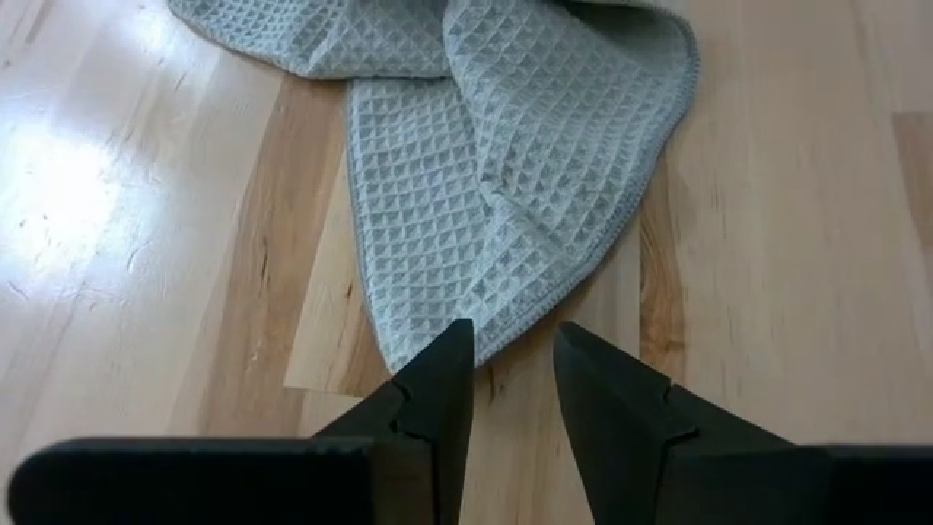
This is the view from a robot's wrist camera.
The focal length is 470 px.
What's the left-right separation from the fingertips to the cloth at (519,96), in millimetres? 11 mm right.
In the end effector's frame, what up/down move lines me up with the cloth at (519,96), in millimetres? It's 55 mm up.
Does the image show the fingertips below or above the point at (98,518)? The fingertips appear above the point at (98,518) in the image.
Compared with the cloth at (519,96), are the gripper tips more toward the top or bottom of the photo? The gripper tips are closer to the bottom edge than the cloth at (519,96).
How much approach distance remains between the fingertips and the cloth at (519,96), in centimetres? Roughly 12.4 cm ahead of the tips.
